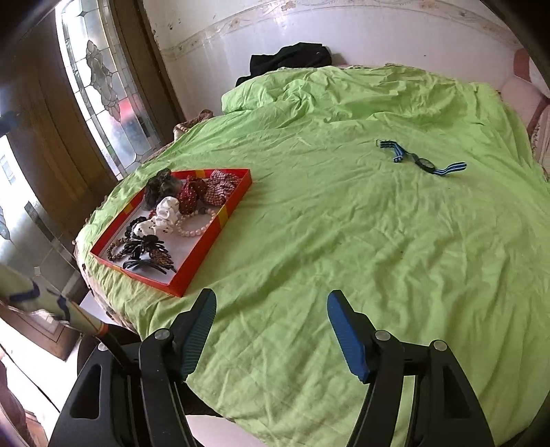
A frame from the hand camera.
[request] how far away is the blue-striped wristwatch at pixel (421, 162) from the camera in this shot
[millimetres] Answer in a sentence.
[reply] It's about 336 millimeters away.
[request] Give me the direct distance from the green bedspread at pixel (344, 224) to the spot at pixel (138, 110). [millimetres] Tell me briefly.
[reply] Around 1241 millimeters, point to point.
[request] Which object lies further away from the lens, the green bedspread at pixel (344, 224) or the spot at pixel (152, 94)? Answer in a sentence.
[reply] It's the spot at pixel (152, 94).
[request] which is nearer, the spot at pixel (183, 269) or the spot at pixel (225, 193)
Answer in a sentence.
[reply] The spot at pixel (183, 269) is nearer.
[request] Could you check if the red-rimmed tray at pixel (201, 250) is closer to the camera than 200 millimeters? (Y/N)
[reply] N.
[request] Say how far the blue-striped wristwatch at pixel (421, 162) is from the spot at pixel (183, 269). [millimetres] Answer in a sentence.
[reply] I'd say 470 millimeters.
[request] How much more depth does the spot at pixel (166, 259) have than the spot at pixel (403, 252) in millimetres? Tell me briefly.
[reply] Around 41 millimeters, I think.
